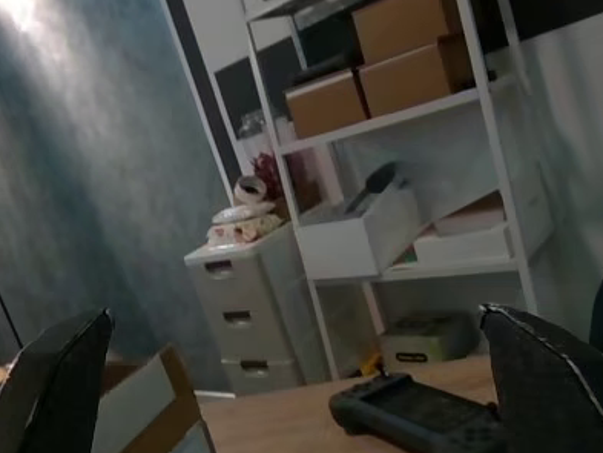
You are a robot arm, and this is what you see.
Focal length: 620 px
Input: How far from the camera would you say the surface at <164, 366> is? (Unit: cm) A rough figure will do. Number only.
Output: 39
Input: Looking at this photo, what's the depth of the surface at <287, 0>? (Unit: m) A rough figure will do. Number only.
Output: 1.44
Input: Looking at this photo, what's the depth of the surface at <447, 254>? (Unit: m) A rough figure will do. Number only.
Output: 1.31
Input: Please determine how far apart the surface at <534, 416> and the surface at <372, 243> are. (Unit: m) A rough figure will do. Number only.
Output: 1.33
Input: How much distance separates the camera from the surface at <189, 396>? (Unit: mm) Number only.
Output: 403
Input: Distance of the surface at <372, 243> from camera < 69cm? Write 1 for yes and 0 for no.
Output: 0
